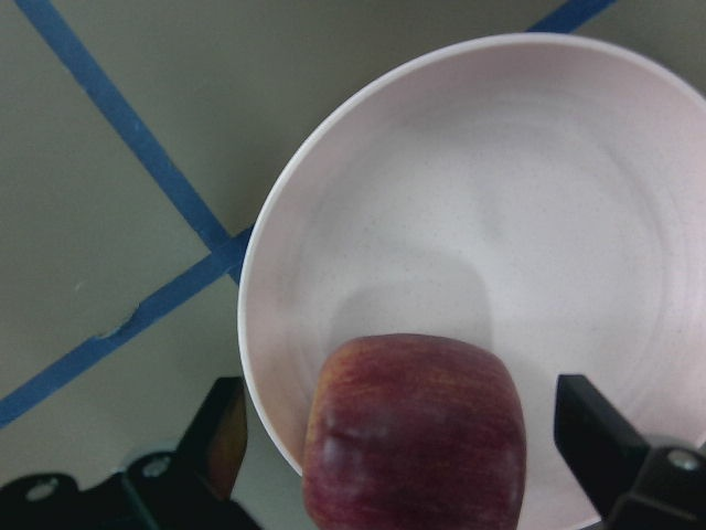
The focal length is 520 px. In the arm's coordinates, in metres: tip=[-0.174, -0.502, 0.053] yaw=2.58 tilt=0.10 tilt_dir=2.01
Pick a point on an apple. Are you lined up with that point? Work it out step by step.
Apple: pixel (415, 444)
Spot straight below the gripper: (399, 388)
Offset right in the picture: about 0.003 m
Offset up in the picture: about -0.008 m
Picture right, in the arm's axes = (cos(yaw), sin(yaw)) = (cos(2.58), sin(2.58)) = (-0.846, 0.533)
Picture up, in the arm's axes = (-sin(yaw), cos(yaw)) = (-0.533, -0.846)
Move = offset right * picture right + offset up * picture up = 0.003 * (-0.846, 0.533) + (-0.008) * (-0.533, -0.846) = (0.002, 0.008) m
Target = tip + move = (-0.174, -0.502) + (0.002, 0.008) = (-0.172, -0.494) m
Length of the move = sqrt(0.002^2 + 0.008^2) = 0.008 m
Lined up (within 0.02 m)? 0.008 < 0.02, so yes
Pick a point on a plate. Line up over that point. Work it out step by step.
Plate: pixel (501, 199)
Spot straight below the gripper: (399, 388)
Offset right in the picture: about 0.046 m
Offset up in the picture: about 0.050 m
Picture right, in the arm's axes = (cos(yaw), sin(yaw)) = (cos(2.58), sin(2.58)) = (-0.846, 0.533)
Picture up, in the arm's axes = (-sin(yaw), cos(yaw)) = (-0.533, -0.846)
Move = offset right * picture right + offset up * picture up = 0.046 * (-0.846, 0.533) + 0.050 * (-0.533, -0.846) = (-0.066, -0.018) m
Target = tip + move = (-0.174, -0.502) + (-0.066, -0.018) = (-0.240, -0.520) m
Length of the move = sqrt((-0.066)^2 + (-0.018)^2) = 0.068 m
Lined up already (within 0.02 m)? 0.068 >= 0.02, so no
